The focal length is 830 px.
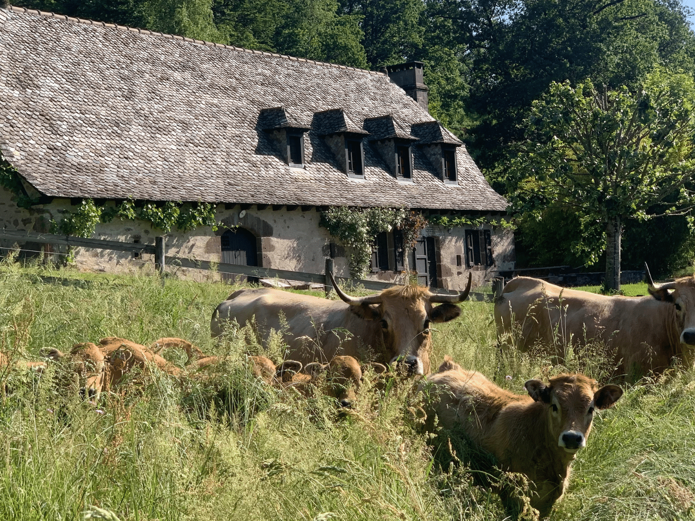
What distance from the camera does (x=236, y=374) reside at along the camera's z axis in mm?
5441

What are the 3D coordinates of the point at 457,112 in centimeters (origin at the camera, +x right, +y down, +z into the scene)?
(595, -801, 4460)

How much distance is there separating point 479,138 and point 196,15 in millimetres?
15956

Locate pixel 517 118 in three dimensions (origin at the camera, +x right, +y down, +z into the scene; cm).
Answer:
(882, -741, 4302)

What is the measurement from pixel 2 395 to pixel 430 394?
3.06 metres

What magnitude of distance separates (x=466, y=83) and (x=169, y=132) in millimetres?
28239

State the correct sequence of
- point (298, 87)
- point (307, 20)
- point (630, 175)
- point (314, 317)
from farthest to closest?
point (307, 20) → point (298, 87) → point (630, 175) → point (314, 317)

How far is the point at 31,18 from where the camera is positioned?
22.6m

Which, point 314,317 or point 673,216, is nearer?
point 314,317

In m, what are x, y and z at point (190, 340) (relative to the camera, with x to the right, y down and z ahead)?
(-1.57, 0.80, 8.30)

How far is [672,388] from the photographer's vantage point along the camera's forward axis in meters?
7.17

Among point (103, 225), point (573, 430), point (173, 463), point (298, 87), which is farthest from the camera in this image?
point (298, 87)

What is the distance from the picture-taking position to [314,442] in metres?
4.69

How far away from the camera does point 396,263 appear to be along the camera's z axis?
87.2 ft

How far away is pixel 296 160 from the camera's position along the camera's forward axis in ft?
81.7

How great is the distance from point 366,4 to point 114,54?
110ft

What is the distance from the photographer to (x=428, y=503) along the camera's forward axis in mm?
4236

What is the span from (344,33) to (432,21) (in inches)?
251

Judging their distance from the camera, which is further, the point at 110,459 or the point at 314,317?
the point at 314,317

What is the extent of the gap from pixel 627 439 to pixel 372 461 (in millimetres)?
2233

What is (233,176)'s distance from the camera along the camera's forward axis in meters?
22.3

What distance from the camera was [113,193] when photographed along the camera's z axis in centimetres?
1879

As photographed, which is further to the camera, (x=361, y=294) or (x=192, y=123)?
(x=192, y=123)
